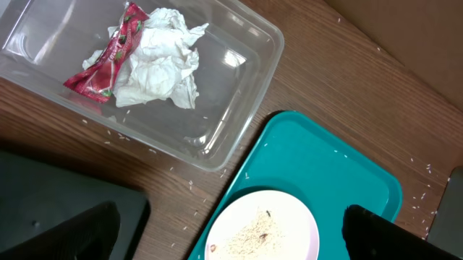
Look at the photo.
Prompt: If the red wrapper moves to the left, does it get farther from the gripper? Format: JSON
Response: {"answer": true}

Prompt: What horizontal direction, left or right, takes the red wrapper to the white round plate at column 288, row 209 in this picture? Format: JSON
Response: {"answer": "right"}

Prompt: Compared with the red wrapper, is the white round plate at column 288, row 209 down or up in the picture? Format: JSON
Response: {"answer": "down"}

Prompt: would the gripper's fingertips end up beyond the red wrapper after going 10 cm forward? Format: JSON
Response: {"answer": false}

